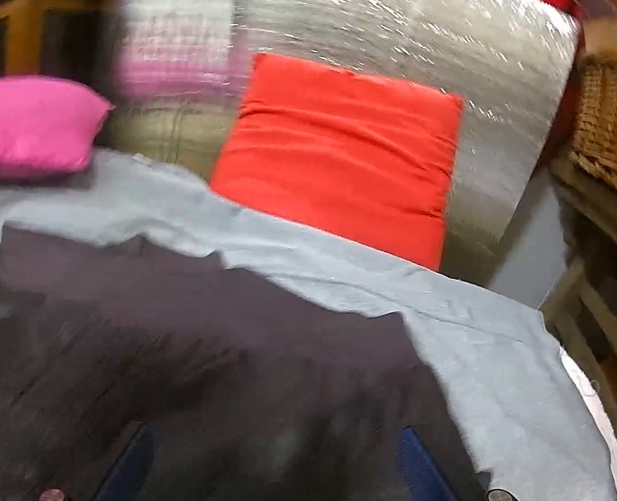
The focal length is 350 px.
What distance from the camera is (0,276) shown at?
0.23 meters

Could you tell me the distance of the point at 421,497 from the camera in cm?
7.9

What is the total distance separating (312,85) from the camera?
602 mm

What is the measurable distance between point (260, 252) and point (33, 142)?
0.30 metres

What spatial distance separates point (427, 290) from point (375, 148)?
10.43 inches

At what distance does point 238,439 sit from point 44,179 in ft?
1.28

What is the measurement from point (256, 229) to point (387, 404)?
287 millimetres

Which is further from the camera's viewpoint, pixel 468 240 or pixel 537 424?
pixel 468 240

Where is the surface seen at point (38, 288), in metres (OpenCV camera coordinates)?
(-0.214, 0.020, 0.220)

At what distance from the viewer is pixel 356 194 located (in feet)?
1.78

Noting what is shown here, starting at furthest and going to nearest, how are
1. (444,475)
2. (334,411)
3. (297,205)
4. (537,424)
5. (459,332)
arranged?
(297,205)
(459,332)
(537,424)
(334,411)
(444,475)

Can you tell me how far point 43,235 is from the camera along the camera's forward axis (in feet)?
0.95

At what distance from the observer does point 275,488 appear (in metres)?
0.14

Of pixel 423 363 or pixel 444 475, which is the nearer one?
pixel 444 475

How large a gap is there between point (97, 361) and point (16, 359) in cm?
5.9

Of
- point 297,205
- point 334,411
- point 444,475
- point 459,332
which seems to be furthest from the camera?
point 297,205

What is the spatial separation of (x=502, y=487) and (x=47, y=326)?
36.4 cm

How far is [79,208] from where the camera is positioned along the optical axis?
33.9 centimetres

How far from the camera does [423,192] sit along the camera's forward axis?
0.56m

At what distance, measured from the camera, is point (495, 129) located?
61.3 centimetres

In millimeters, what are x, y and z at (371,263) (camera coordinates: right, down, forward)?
(78, 15, 438)

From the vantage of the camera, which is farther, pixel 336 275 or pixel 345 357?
pixel 336 275

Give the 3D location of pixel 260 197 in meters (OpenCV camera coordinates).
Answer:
(-0.070, -0.080, 0.524)
